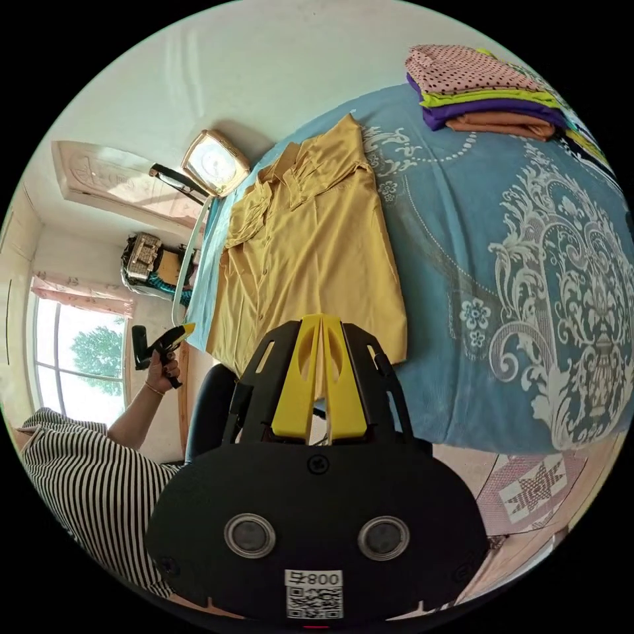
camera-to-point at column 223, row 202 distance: 850 mm
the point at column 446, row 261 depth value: 193 mm
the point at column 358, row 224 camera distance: 279 mm
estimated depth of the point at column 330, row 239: 316 mm
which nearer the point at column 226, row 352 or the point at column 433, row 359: the point at column 433, row 359
